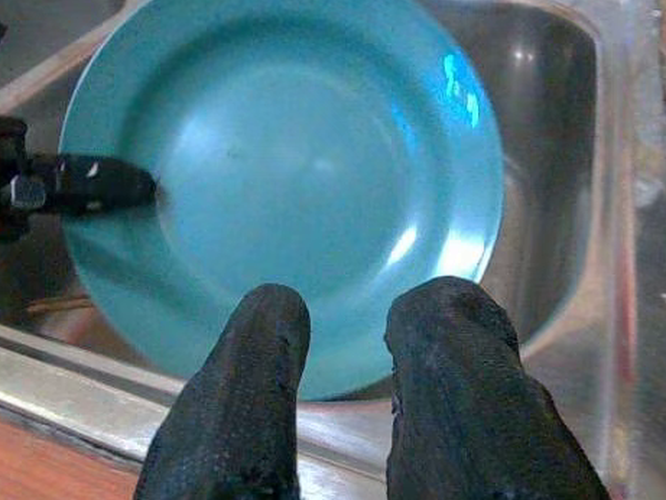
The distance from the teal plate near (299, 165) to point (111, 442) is 173mm.
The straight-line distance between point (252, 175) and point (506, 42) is 232mm.
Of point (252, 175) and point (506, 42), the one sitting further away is point (506, 42).
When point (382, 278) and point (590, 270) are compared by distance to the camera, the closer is point (590, 270).
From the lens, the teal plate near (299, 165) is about 301mm away.
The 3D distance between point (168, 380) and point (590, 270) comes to 152mm.
